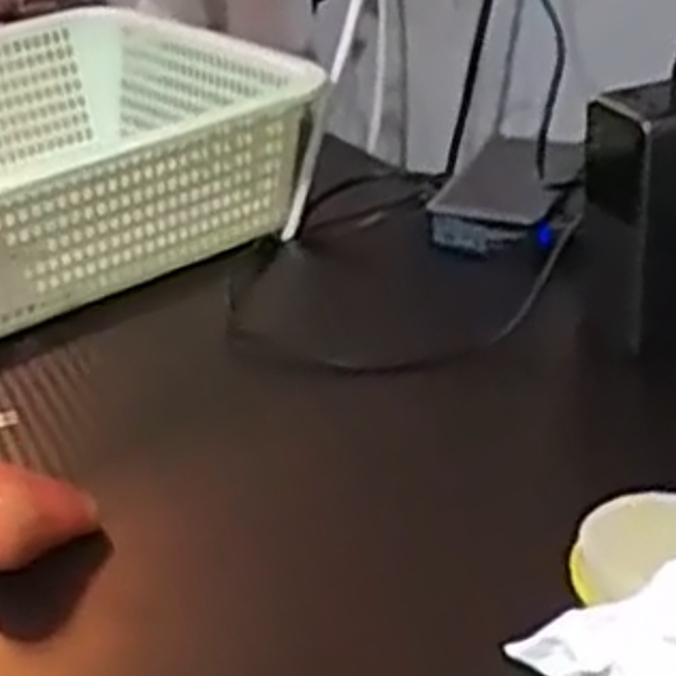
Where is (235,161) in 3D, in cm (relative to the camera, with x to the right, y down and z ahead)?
(-5.9, -10.2, 80.2)

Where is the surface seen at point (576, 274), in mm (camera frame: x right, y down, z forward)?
(124, -33, 729)

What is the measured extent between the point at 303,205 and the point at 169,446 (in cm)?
23.0

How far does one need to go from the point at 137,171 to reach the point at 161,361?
106mm

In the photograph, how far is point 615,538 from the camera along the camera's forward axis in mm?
569

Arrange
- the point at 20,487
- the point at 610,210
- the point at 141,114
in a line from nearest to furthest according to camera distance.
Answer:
the point at 20,487 → the point at 610,210 → the point at 141,114

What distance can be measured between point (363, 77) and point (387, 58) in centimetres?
2.4

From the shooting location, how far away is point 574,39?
3.026 ft

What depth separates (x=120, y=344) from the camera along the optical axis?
773 millimetres

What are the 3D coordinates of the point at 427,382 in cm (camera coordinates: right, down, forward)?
(4.7, 2.3, 73.5)

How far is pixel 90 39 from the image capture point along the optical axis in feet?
3.046

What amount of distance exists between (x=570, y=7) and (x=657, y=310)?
29.1 centimetres

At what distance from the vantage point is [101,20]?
0.931 meters

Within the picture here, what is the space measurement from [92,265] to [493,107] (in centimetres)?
37.3

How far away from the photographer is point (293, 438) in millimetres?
720

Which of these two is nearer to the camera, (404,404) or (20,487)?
(20,487)

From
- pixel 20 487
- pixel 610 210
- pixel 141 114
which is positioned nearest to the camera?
pixel 20 487

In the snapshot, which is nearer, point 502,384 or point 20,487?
point 20,487

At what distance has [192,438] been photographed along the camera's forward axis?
2.340 feet

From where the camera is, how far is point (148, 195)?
782 mm

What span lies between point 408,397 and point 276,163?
17.8 centimetres

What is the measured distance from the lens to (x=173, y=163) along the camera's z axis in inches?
30.58
